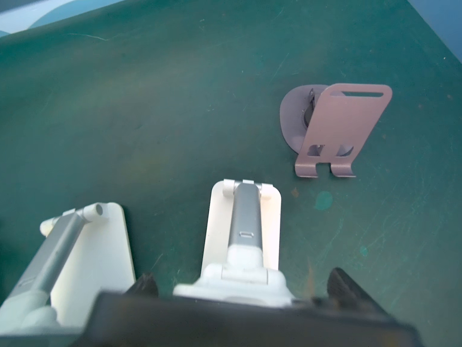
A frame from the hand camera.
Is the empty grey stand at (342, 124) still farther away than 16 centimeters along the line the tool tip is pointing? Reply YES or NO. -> NO
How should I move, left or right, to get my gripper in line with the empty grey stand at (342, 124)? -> Right
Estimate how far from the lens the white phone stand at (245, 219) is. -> 14.0 centimeters
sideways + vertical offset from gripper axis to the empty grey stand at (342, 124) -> Right 8.8 centimeters; up 4.6 centimeters
